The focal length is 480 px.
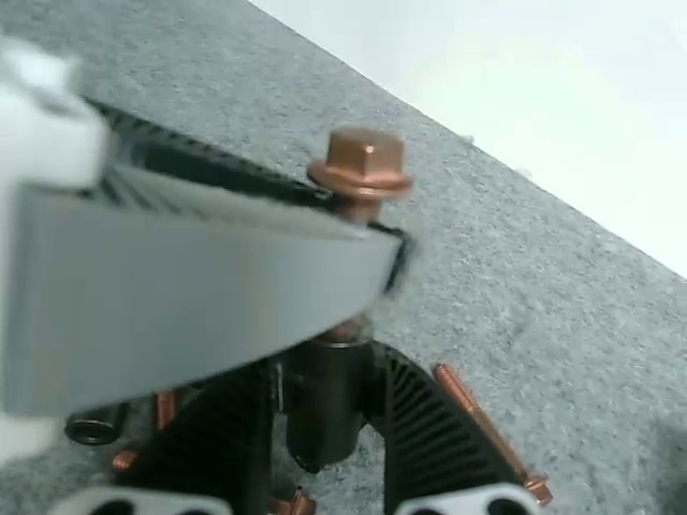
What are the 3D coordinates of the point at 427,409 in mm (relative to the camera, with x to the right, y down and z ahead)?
(14, 30, 97)

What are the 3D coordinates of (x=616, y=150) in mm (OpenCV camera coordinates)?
(212, -87, 396)

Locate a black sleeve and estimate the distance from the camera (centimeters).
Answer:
(327, 412), 10.8 centimeters

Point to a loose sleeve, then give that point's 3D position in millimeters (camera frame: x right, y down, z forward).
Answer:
[94,430], at (-92, 61, 171)

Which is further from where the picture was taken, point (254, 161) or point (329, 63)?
point (329, 63)

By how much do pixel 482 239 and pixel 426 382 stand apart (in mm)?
259

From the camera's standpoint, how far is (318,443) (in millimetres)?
111

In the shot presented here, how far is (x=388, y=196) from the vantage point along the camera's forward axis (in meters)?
0.093

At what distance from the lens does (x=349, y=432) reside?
0.113 m

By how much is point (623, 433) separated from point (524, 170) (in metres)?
0.262

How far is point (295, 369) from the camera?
4.23 inches

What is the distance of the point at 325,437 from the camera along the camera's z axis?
111 millimetres

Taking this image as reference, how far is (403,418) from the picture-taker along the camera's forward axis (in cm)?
9.5

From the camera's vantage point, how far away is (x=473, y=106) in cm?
45.8

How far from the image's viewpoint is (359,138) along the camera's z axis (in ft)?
0.300

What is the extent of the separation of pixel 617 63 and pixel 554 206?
0.389ft

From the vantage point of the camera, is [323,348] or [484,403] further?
[484,403]

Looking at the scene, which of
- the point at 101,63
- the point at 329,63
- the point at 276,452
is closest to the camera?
the point at 276,452

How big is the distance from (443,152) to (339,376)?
1.185ft
